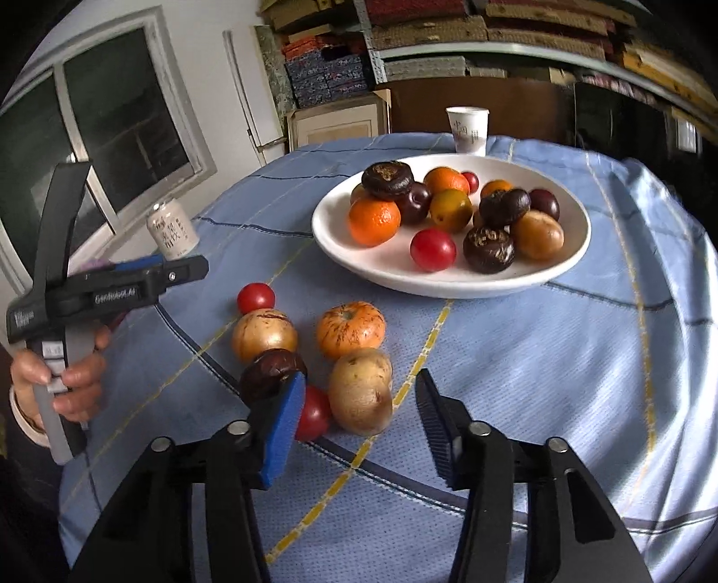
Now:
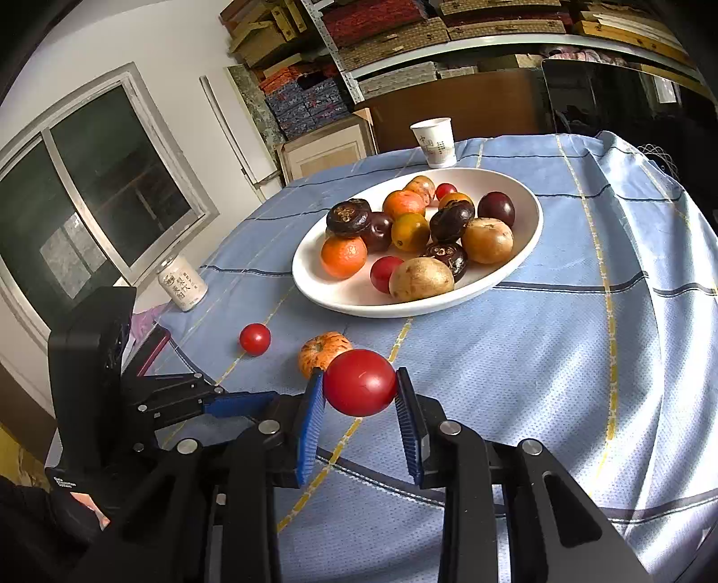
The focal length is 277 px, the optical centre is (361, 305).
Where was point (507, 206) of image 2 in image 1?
[554, 206]
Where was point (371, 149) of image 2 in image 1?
[384, 130]
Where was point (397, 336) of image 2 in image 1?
[435, 319]
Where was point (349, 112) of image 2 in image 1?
[368, 90]
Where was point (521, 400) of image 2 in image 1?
[570, 405]
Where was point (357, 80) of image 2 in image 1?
[384, 60]
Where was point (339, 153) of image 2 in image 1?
[350, 129]
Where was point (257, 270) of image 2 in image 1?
[259, 227]
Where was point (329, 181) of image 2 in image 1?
[344, 151]
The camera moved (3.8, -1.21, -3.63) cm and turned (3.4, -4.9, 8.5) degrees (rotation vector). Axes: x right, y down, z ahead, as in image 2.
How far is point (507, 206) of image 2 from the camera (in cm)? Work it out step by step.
In image 1: (554, 206)
Lens distortion: too large to triangulate
Depth ≈ 21.4 cm
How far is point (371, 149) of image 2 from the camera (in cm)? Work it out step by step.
In image 1: (384, 130)
Lens distortion: too large to triangulate
Depth ≈ 121.4 cm
